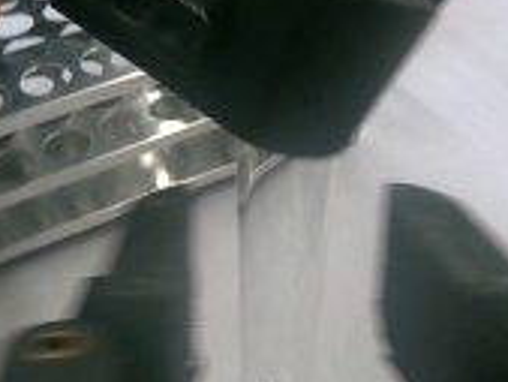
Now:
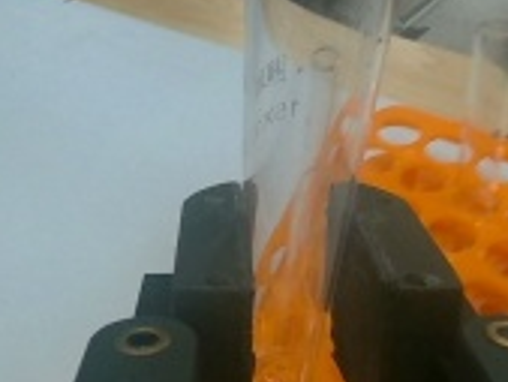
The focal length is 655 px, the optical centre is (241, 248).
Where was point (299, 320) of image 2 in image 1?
moved
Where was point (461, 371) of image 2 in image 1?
on the gripper
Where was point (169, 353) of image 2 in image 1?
on the gripper
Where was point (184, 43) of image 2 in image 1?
out of view
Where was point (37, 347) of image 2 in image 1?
out of view
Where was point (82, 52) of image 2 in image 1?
out of view
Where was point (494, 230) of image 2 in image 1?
out of view
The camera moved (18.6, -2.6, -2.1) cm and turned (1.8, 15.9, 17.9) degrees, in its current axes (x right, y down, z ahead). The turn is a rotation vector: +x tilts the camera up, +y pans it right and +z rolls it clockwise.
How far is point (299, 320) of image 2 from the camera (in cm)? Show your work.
Same point in image 1: it moved, so can't triangulate
Depth: about 9.1 cm
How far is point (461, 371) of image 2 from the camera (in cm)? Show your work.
Same point in image 1: it moves with the camera, so can't triangulate
Depth: about 7.3 cm
